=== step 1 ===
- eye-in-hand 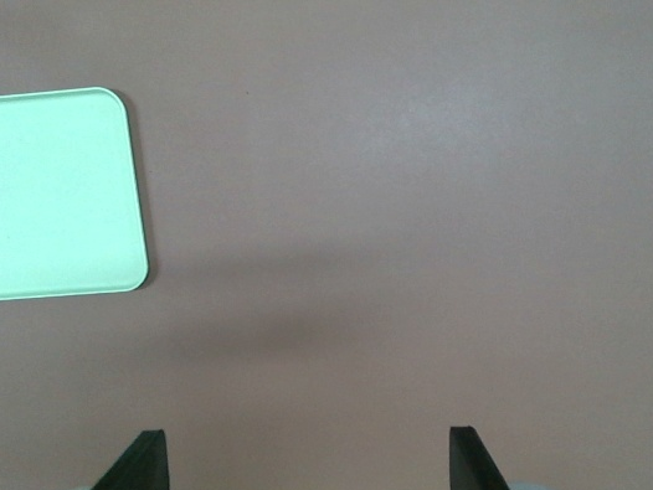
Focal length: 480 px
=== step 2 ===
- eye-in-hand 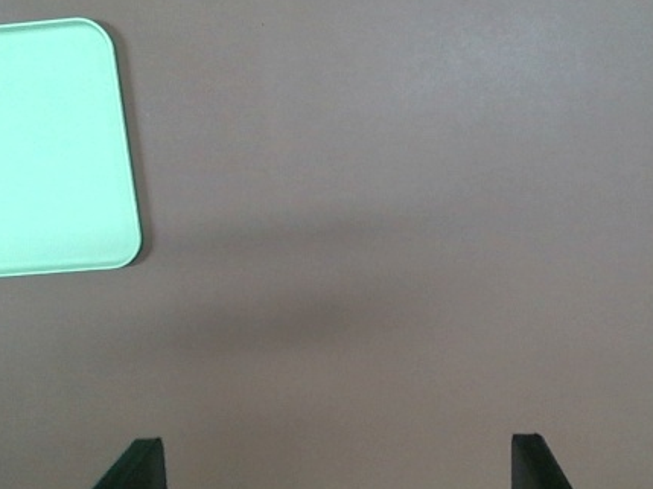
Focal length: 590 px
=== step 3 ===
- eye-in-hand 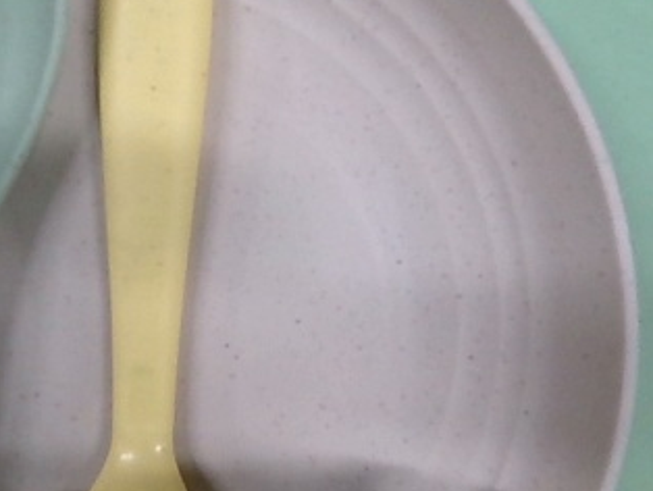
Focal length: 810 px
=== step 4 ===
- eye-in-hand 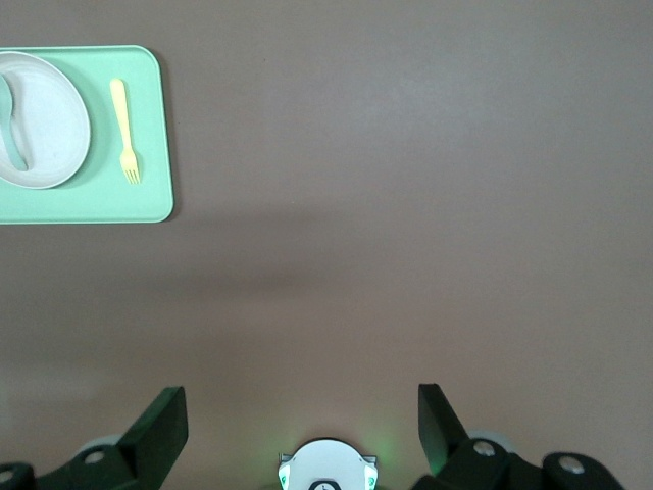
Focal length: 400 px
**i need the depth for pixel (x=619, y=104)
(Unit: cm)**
57.6

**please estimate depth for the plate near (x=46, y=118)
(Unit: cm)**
60.8

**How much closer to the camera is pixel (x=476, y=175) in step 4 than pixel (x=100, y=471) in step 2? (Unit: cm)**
12.5

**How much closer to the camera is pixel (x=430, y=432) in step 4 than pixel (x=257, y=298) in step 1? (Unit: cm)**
52.0

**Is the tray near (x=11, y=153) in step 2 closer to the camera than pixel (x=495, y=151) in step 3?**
No.

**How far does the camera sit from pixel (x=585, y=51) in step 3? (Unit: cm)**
17.3

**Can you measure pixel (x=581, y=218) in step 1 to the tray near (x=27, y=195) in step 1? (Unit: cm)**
72.6

